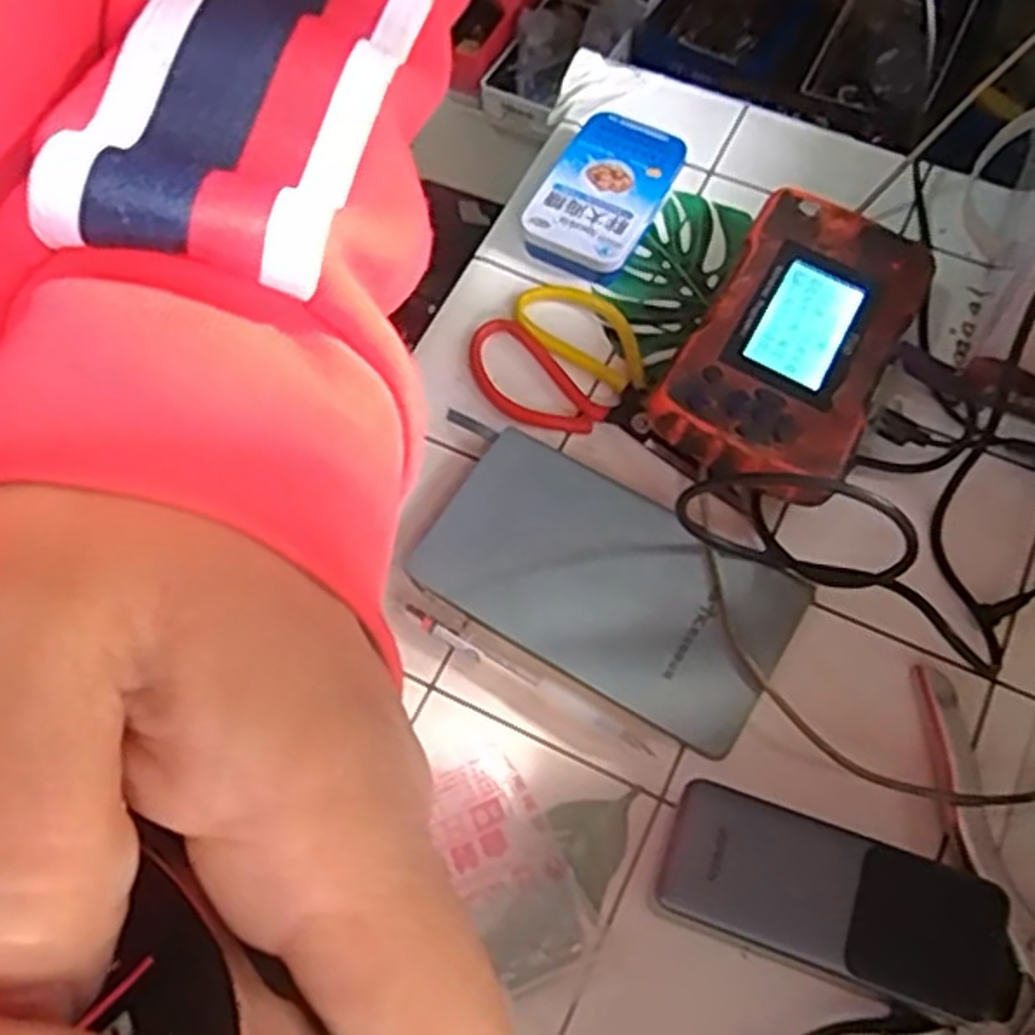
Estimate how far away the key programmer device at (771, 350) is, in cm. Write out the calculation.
Edge pixels: (846, 208), (714, 473)
Actual size ≈ 15.5 cm
Apparent size = √((846 - 714)² + (473 - 208)²) = 296 px
Focal length ≈ 980 px
Depth = focal length · actual size / apparent size = 980 · 15.5 / 296 = 51.3 cm
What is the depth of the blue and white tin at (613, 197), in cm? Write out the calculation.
Edge pixels: (645, 125), (552, 266)
Actual size ≈ 10.0 cm
Apparent size = √((645 - 552)² + (266 - 125)²) = 169 px
Depth = focal length · actual size / apparent size = 980 · 10.0 / 169 = 58.0 cm
